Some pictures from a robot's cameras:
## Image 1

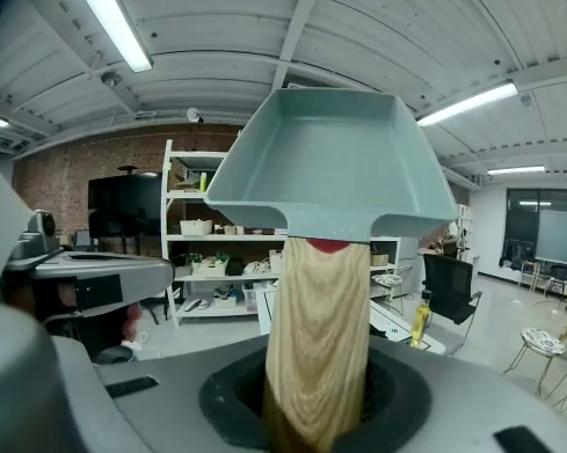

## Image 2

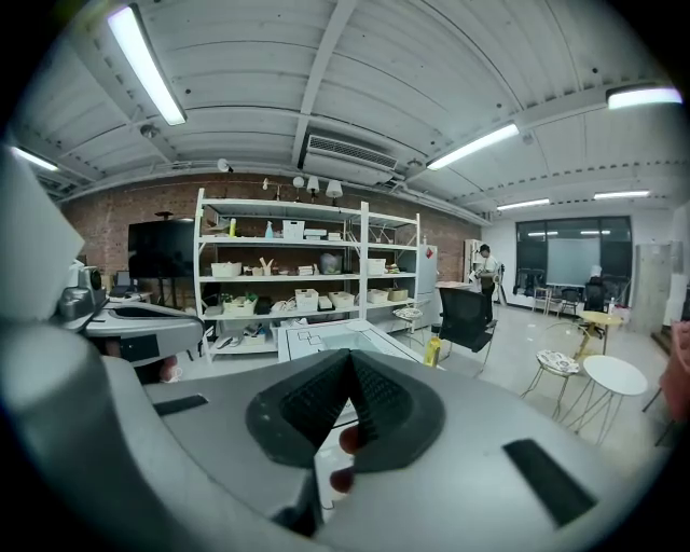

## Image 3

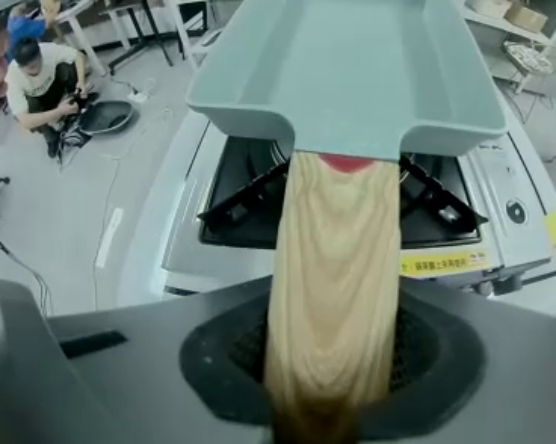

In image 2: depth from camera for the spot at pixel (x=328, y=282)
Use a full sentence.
Seen from the camera, the spot at pixel (x=328, y=282) lies at a depth of 8.9 feet.

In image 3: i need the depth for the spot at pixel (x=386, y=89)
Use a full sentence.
Measured from the camera, the spot at pixel (x=386, y=89) is 0.4 feet away.

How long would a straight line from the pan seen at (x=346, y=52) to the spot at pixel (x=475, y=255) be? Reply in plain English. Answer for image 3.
Straight-line distance, the pan seen at (x=346, y=52) to the spot at pixel (x=475, y=255): 0.6 feet.

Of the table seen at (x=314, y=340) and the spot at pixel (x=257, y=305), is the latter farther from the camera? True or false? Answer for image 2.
True

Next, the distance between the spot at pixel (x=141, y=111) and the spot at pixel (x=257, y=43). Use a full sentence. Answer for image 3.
The estimated distance from the spot at pixel (x=257, y=43) to the spot at pixel (x=141, y=111) is 6.3 feet.

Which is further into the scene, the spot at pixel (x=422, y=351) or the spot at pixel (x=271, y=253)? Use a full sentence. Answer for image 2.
Checking the spot at pixel (x=422, y=351) against the spot at pixel (x=271, y=253), the farther from the camera turns out to be the spot at pixel (x=271, y=253).

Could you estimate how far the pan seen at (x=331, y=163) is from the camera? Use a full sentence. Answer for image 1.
From the lens, the pan seen at (x=331, y=163) is about 0.5 feet away.

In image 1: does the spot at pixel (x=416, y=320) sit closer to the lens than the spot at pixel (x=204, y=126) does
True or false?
True

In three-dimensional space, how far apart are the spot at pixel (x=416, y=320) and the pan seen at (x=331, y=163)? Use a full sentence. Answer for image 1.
The segment joining the spot at pixel (x=416, y=320) and the pan seen at (x=331, y=163) has a length of 2.1 feet.

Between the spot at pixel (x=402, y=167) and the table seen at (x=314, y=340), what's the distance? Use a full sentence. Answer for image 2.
The straight-line distance between the spot at pixel (x=402, y=167) and the table seen at (x=314, y=340) is 10.1 feet.

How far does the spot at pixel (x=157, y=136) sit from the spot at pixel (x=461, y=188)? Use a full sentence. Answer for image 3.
distance from the spot at pixel (x=461, y=188) to the spot at pixel (x=157, y=136) is roughly 5.6 feet

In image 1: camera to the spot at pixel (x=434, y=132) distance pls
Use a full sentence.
The spot at pixel (x=434, y=132) sits 7.2 feet from the camera.

